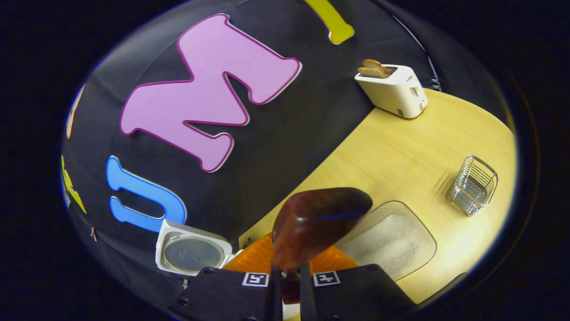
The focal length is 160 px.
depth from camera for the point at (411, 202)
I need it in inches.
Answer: 10.2 inches
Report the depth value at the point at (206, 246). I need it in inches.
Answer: 12.9 inches
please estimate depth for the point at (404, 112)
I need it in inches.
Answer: 13.7 inches
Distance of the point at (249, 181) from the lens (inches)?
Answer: 17.9 inches
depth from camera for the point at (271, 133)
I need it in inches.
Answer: 15.4 inches
